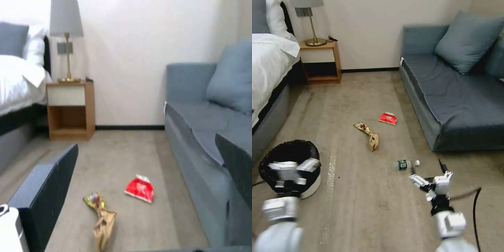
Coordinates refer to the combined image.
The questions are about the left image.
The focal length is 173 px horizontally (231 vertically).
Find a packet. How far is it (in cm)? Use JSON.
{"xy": [140, 189], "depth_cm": 95.1}
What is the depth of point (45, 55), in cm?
186.1
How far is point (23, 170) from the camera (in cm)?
120.7
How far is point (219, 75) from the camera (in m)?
1.506
